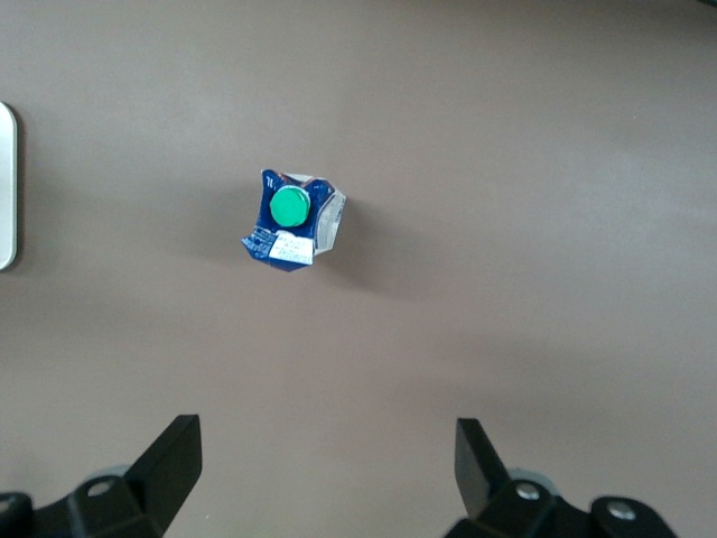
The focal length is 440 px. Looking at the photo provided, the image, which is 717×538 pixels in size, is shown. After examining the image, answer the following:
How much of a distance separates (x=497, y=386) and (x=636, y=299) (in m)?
0.212

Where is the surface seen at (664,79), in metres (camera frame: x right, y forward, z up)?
(0.366, 0.518, 0.231)

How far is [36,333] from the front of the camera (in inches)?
23.17

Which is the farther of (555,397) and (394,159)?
(555,397)

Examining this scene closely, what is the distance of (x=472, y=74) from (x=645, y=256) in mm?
320

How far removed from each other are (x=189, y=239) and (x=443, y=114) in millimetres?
358

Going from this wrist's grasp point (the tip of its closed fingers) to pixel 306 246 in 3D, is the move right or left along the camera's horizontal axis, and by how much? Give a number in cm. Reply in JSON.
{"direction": "left", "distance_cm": 3.5}

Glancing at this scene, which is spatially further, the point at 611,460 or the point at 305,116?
the point at 611,460

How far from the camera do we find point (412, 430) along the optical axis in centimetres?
59.8

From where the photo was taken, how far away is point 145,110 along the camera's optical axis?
1.768 feet

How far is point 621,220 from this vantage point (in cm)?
54.6

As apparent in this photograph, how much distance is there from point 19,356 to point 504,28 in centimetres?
76.8

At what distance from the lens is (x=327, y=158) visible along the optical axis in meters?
0.543

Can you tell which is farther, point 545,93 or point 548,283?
point 548,283

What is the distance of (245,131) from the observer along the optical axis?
540mm

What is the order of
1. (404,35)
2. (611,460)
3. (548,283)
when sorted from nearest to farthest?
(404,35) → (548,283) → (611,460)

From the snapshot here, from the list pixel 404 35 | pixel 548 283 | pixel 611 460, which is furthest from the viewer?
pixel 611 460

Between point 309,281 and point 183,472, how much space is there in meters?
0.436

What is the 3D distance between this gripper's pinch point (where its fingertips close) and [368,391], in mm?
439

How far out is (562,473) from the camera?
602 mm

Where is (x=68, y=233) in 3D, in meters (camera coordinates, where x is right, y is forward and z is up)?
(-0.386, 0.566, 0.049)

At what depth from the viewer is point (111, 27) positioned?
0.525 meters

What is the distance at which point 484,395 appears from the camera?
0.587m

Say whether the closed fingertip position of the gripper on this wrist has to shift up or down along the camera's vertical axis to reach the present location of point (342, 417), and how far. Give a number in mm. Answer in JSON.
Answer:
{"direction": "down", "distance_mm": 142}

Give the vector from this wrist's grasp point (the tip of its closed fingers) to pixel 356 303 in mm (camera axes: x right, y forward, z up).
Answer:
(5, 407, 17)

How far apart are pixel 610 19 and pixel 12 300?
2.764 feet

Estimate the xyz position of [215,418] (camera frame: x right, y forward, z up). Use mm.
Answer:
(-203, 602, -206)
